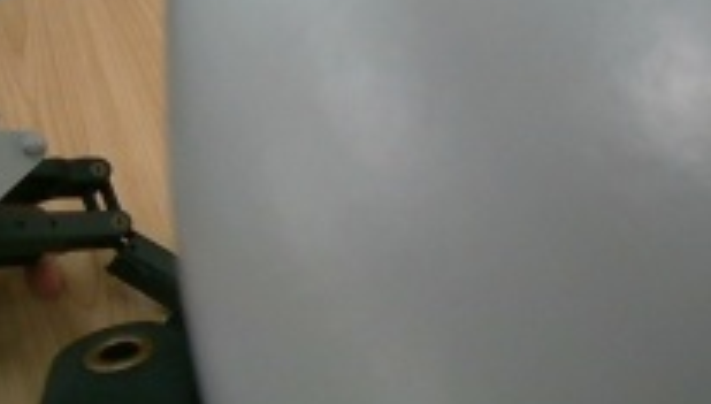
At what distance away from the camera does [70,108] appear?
422 millimetres

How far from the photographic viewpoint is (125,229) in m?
0.304

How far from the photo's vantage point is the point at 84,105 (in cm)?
42.2

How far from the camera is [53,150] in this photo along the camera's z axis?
1.321 feet

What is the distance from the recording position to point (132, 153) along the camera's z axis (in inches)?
15.48

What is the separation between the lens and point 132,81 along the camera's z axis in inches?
16.86

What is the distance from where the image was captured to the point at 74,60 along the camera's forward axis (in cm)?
44.7

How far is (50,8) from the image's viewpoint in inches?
19.03

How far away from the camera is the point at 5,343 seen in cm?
33.5
